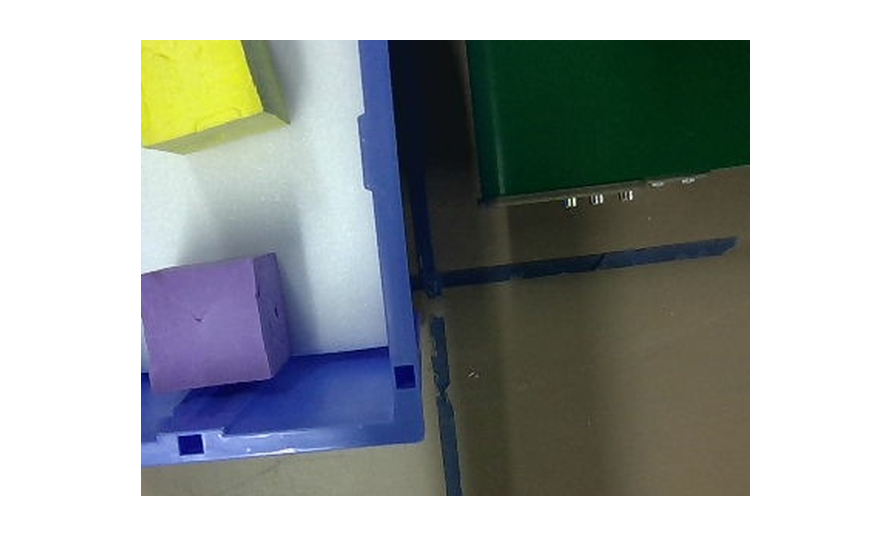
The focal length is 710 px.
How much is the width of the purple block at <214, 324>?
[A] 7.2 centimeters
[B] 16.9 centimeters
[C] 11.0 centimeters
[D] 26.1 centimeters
A
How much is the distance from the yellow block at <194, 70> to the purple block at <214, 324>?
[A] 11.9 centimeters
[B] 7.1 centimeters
A
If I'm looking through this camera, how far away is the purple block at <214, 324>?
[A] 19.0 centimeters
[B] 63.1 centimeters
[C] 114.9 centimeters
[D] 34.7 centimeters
D
